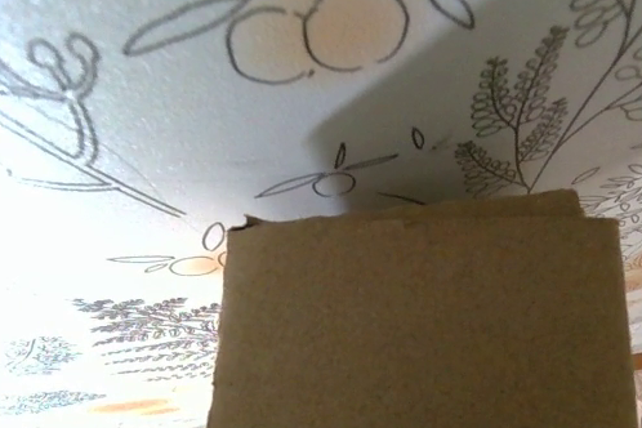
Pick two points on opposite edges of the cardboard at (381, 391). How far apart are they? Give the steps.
True size ≈ 4.8 cm
Edge pixels: (214, 393), (631, 389)
Size in pixels = sqrt((631 - 214)^2 + (393 - 389)^2) = 417 px
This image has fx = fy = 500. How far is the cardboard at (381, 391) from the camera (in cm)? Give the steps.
Depth = focal length * true size / size in pixels = 500 * 4.8 / 417 = 5.8 cm
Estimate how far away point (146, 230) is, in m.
0.077
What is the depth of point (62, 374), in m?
0.158
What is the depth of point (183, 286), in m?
0.104
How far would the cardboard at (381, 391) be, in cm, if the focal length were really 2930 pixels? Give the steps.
Depth = focal length * true size / size in pixels = 2930 * 4.8 / 417 = 33.7 cm
